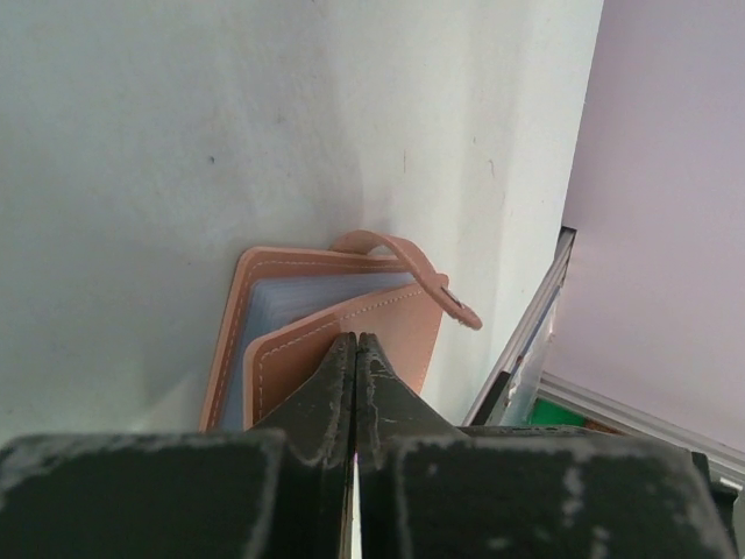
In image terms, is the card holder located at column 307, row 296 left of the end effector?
yep
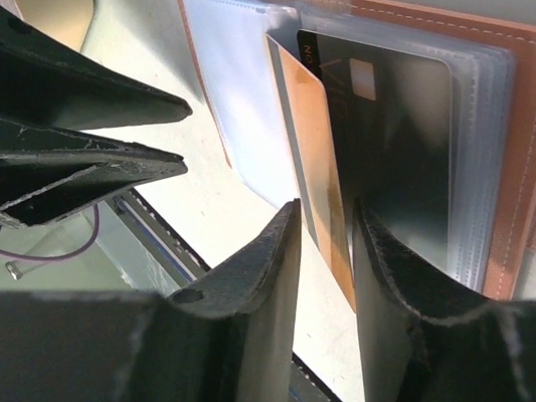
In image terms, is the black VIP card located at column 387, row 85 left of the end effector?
nope
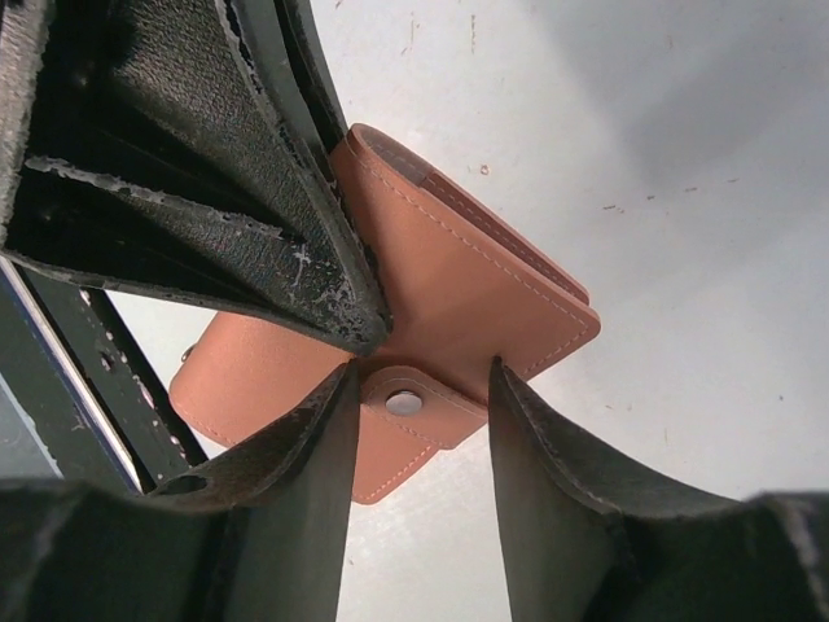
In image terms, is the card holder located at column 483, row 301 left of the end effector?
nope
